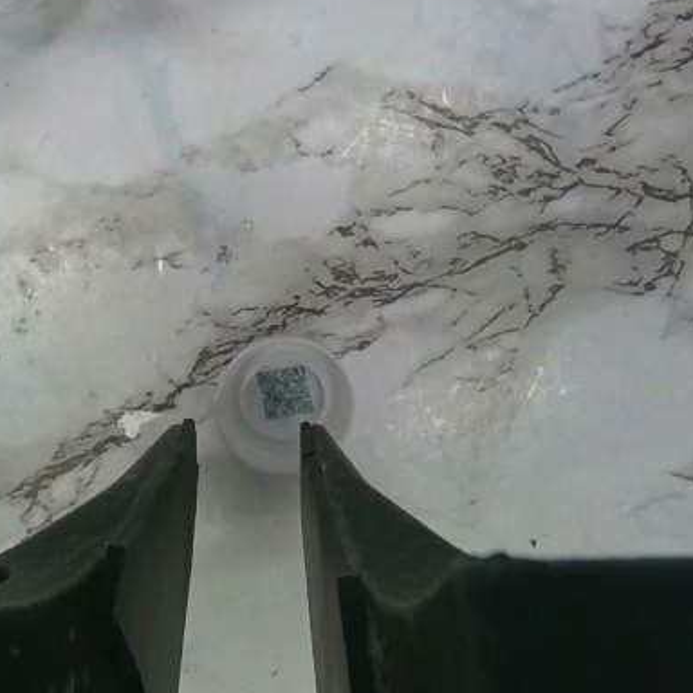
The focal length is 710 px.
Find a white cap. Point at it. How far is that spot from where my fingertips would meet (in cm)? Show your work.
Where the fingertips would meet: at (246, 444), depth ≈ 14.9 cm
White cap: at (282, 383), depth ≈ 16.6 cm
Ahead = object depth - fingertip depth = 16.6 - 14.9 = 1.7 cm
Right of the fingertips ≈ 0.8 cm
Down from the fingertips ≈ -1.2 cm
Distance = sqrt(ahead^2 + right^2 + down^2) = sqrt(1.7^2 + 0.8^2 + (-1.2)^2) = 2.2 cm
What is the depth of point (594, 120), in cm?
15.4
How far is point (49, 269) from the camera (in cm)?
16.1
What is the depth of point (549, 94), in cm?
15.3
